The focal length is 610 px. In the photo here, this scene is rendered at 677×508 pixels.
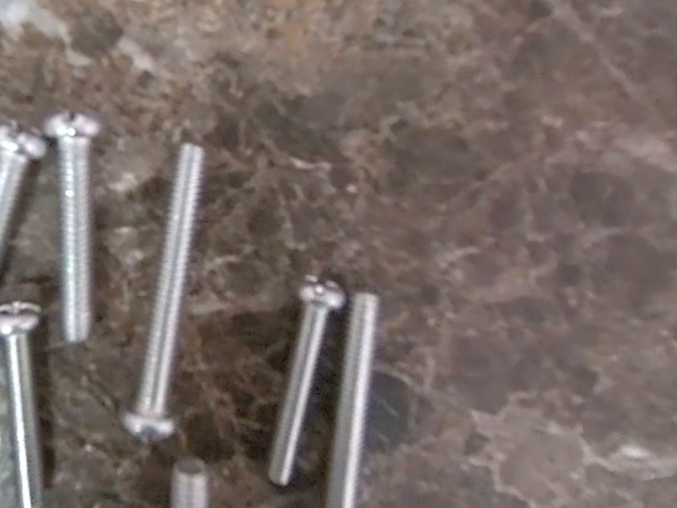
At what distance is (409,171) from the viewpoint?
0.105 metres

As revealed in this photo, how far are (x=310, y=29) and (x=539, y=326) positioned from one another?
0.200 feet

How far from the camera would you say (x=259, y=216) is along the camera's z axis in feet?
0.326

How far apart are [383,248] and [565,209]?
0.031 metres

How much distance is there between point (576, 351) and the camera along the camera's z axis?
120 millimetres

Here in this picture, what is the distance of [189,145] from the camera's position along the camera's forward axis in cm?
9.0

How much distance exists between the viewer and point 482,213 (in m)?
0.110

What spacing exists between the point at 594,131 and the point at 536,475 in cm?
5.6

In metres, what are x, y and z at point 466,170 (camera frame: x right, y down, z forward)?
(0.019, -0.013, 0.108)

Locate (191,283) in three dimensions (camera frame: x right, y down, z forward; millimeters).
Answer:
(-24, 5, 98)

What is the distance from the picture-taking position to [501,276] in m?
0.114

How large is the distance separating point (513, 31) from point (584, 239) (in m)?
0.035

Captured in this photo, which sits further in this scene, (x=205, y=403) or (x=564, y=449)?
(x=564, y=449)

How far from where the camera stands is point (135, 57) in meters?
0.088

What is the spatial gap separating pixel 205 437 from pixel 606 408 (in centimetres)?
7.0

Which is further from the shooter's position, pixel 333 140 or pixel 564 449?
pixel 564 449

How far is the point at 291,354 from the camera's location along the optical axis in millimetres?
103

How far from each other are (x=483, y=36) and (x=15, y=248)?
0.080 metres

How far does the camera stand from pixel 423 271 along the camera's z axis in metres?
0.109

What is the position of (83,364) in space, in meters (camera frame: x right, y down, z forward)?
(-0.042, 0.017, 0.096)
